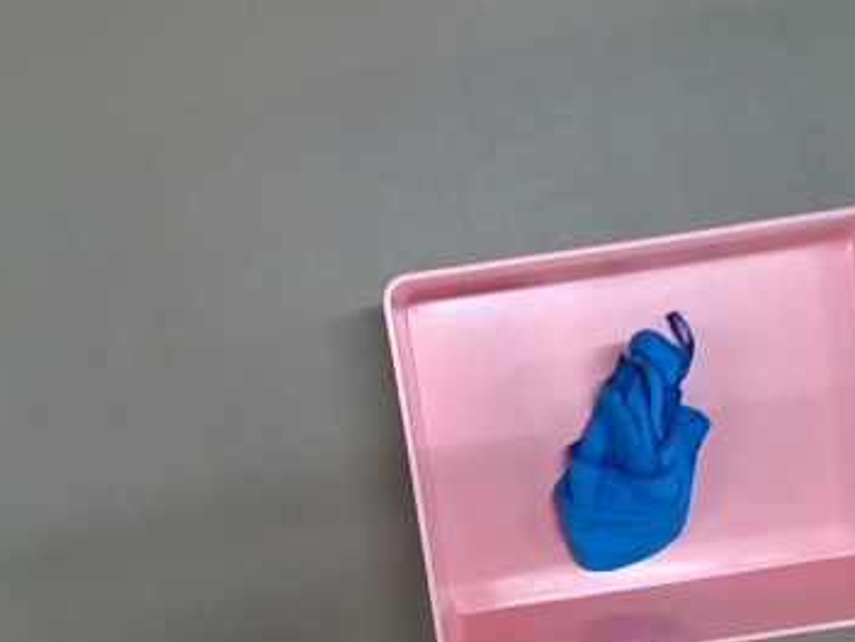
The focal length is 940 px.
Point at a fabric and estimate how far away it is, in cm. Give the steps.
Pixel: (625, 487)
Edge pixels: (594, 568), (689, 331)
Size in the image = √((689 - 594)² + (568 - 331)²) = 255 px
Real size ≈ 16.9 cm
Distance = focal length × real size / size in the image = 940 × 16.9 / 255 = 62.3 cm
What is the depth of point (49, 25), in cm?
59.3
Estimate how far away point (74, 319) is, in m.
0.619
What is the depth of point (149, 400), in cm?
62.6
